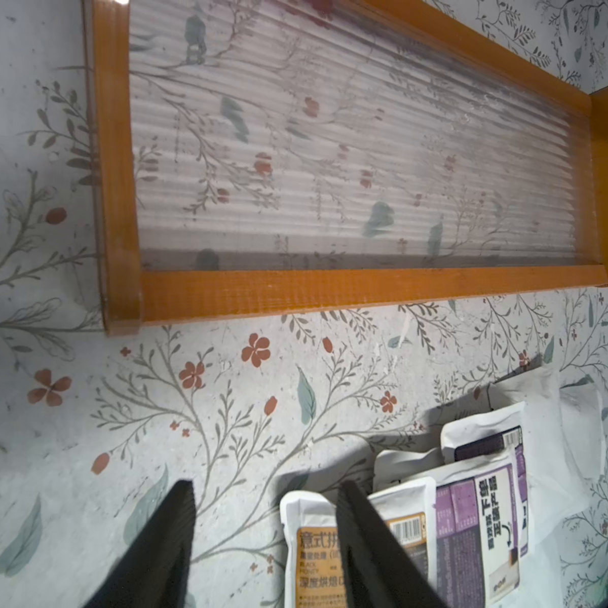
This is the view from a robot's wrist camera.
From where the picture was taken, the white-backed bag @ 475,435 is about 25 cm away.
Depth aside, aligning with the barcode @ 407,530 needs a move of 8 cm right and 10 cm down.
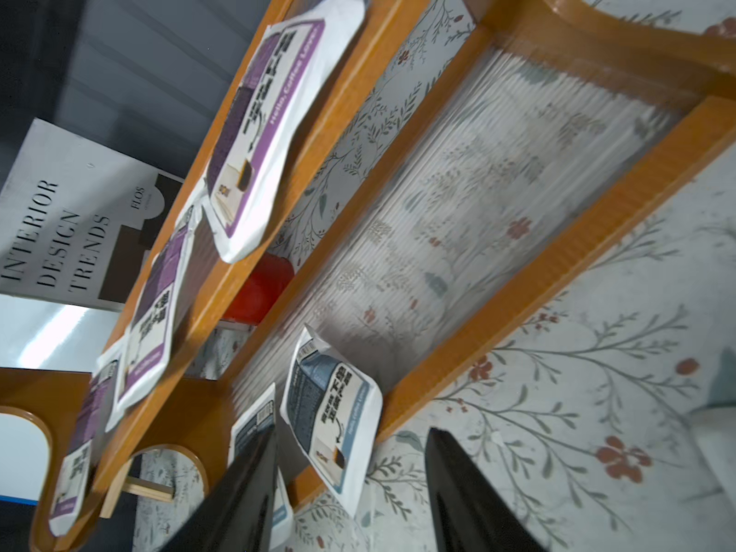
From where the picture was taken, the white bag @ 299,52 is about 12 cm away.
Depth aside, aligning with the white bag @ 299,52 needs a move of 2 cm left and 10 cm up.
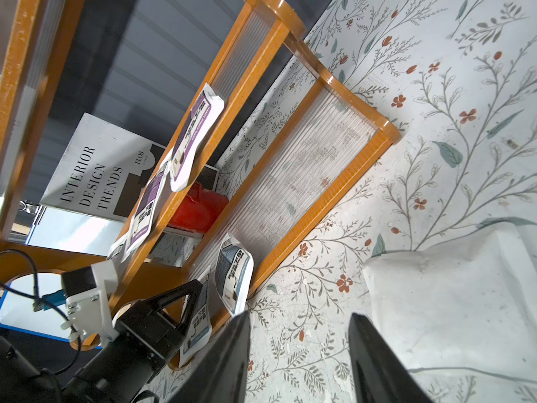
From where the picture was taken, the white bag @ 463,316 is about 17 cm away.
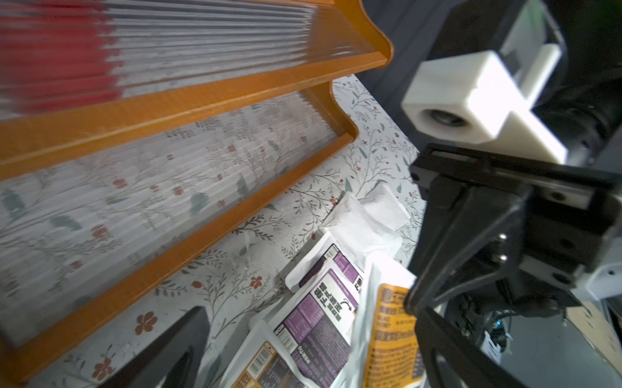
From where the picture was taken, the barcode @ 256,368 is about 20 cm away.
